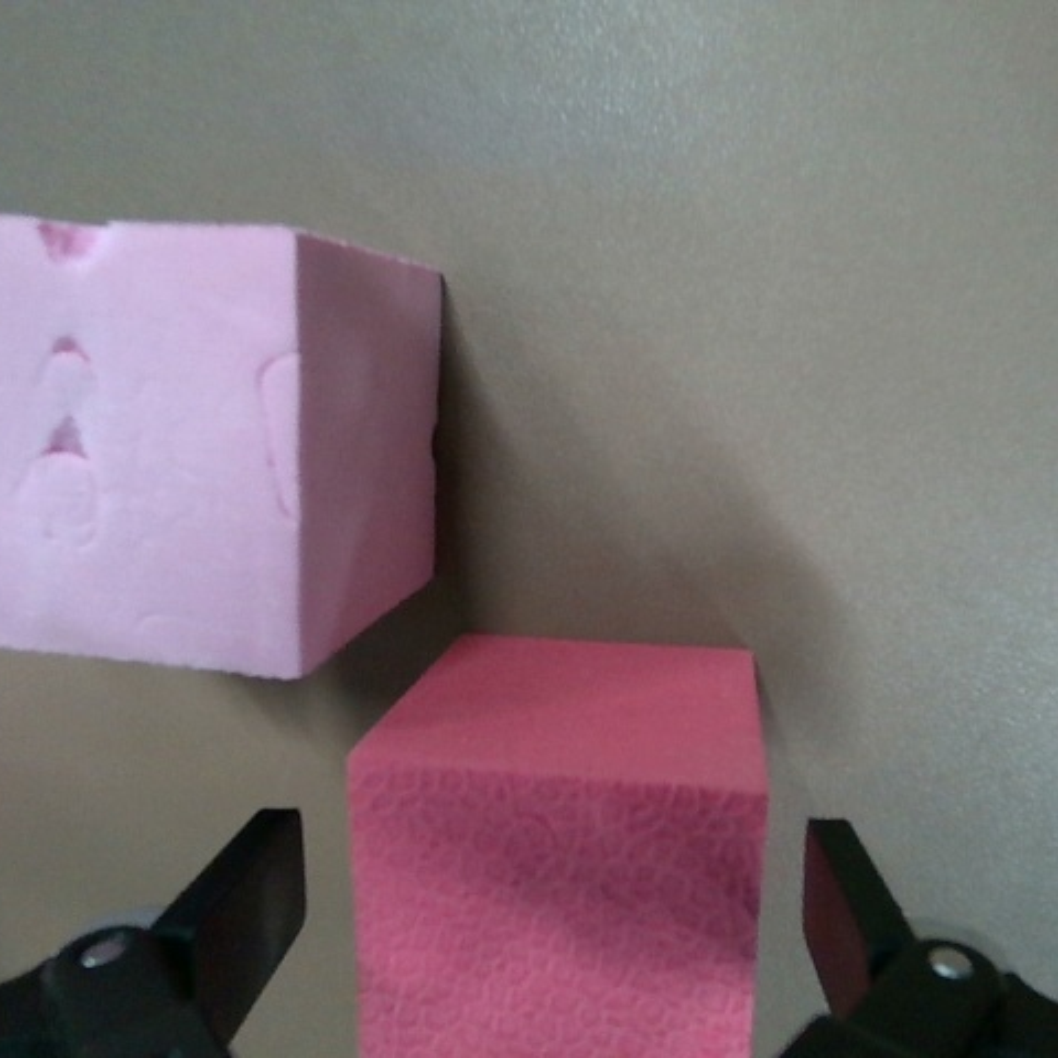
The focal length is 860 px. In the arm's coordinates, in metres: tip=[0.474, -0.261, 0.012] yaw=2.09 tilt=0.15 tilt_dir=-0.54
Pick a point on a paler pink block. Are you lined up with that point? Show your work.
Paler pink block: at (164, 472)
Going straight down, the gripper lands at: (555, 861)
Gap right in the image ≈ -0.044 m
Gap up in the image ≈ 0.078 m
Image right, in the arm's axes = (cos(yaw), sin(yaw)) = (cos(2.09), sin(2.09)) = (-0.496, 0.868)
Image up, in the arm's axes = (-sin(yaw), cos(yaw)) = (-0.868, -0.496)
Move = gap right · image right + gap up · image up = -0.044 · (-0.496, 0.868) + 0.078 · (-0.868, -0.496) = (-0.046, -0.077) m
Goal = tip + move = (0.474, -0.261) + (-0.046, -0.077) = (0.428, -0.338) m
Distance to move = √((-0.046)² + (-0.077)²) = 0.090 m
Lined up (within 0.02 m)? 0.090 ≥ 0.02, so no
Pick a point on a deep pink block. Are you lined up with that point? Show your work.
Deep pink block: at (560, 847)
Going straight down, the gripper lands at: (555, 861)
Gap right in the image ≈ 0.009 m
Gap up in the image ≈ 0.026 m
Image right, in the arm's axes = (cos(yaw), sin(yaw)) = (cos(2.09), sin(2.09)) = (-0.496, 0.868)
Image up, in the arm's axes = (-sin(yaw), cos(yaw)) = (-0.868, -0.496)
Move = gap right · image right + gap up · image up = 0.009 · (-0.496, 0.868) + 0.026 · (-0.868, -0.496) = (-0.027, -0.005) m
Goal = tip + move = (0.474, -0.261) + (-0.027, -0.005) = (0.447, -0.266) m
Distance to move = √((-0.027)² + (-0.005)²) = 0.027 m
Lined up (within 0.02 m)? 0.027 ≥ 0.02, so no
